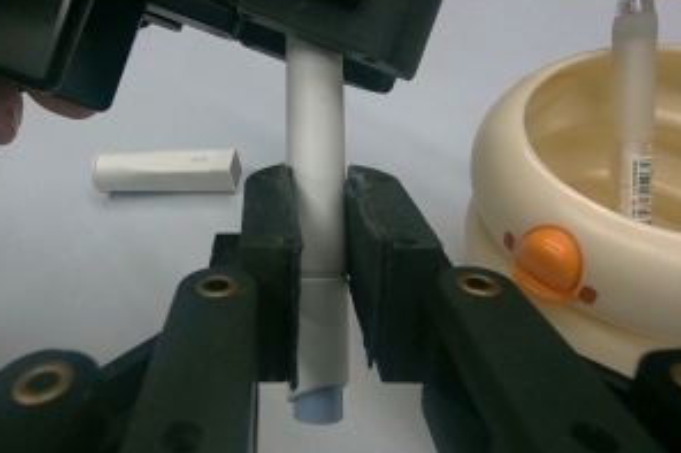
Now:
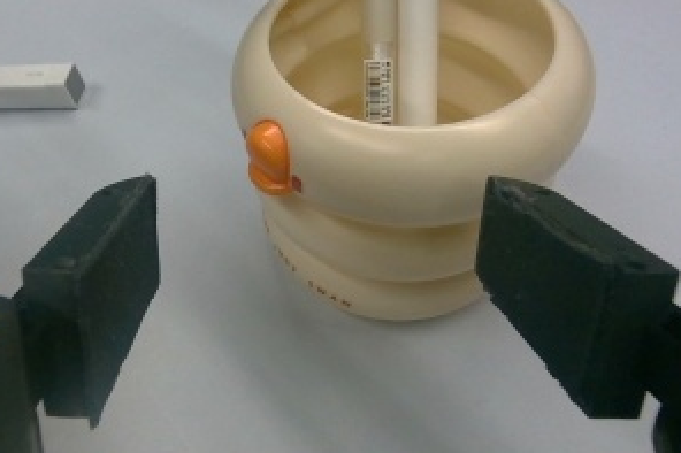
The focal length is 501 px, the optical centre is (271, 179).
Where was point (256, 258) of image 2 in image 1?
hidden
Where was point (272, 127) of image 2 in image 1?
[558, 234]
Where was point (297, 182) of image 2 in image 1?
[591, 293]
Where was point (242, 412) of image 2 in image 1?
out of view
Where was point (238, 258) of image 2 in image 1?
hidden
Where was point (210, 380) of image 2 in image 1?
out of view
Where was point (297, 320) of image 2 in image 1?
hidden
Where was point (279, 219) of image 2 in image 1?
hidden
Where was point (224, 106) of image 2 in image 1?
hidden
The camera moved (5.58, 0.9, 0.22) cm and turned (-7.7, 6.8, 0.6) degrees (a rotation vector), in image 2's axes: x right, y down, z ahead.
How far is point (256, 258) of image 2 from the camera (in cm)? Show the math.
In image 1: hidden, so can't triangulate
Depth ≈ 21.3 cm
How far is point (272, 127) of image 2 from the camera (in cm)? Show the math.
In image 1: (558, 234)
Lens distortion: small
Without the rotation = (558, 234) rotated by (7.7, -6.8, -0.6) degrees = (483, 163)
Disparity in x = 483 − 272 = 211 px
Pixels from centre = 483 − 271 = 212 px
Depth = (focal length × move right − pixels from centre × move ahead) ÷ disparity = (501 × 5.58 − 212 × 0.22) ÷ 211 = (2795.58 − 46.64) ÷ 211 = 2748.94 ÷ 211 = 13.0 cm
